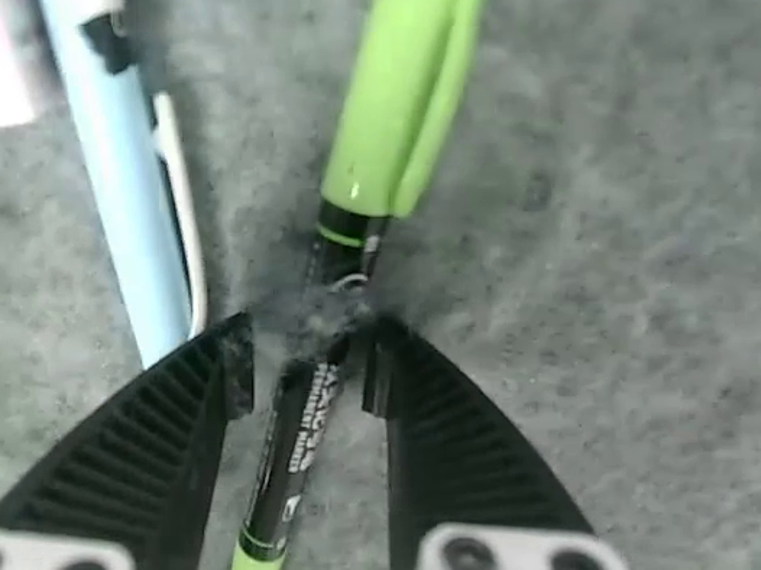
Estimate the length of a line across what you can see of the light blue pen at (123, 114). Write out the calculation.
Physical size ≈ 1.5 cm
Edge pixels: (75, 128), (171, 101)
Apparent size = sqrt((171 - 75)^2 + (128 - 101)^2) = 100 px
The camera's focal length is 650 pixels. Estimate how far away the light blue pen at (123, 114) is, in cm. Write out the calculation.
Depth = focal length * physical size / apparent size = 650 * 1.5 / 100 = 9.8 cm
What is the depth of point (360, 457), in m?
0.133
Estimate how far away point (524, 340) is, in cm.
12.0
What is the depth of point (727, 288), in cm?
11.4
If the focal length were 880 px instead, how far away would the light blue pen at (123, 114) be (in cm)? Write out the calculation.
Depth = focal length * physical size / apparent size = 880 * 1.5 / 100 = 13.2 cm
